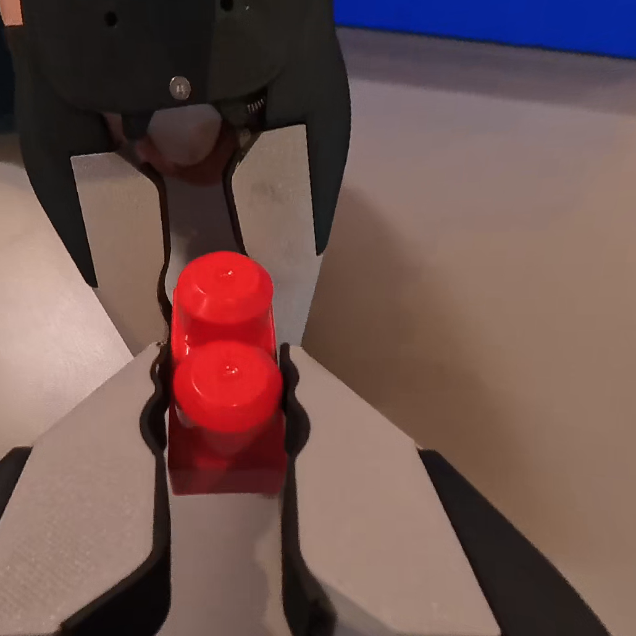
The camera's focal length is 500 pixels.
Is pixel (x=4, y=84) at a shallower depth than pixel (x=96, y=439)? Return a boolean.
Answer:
false
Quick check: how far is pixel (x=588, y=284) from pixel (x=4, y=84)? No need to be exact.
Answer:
approximately 12 in
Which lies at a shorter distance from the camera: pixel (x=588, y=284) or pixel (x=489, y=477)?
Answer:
pixel (x=489, y=477)
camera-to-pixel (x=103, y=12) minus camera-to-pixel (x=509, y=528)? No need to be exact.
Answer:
approximately 2 in
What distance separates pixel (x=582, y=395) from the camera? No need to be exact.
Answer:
approximately 9 in
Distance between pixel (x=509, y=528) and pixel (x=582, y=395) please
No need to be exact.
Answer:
approximately 7 in
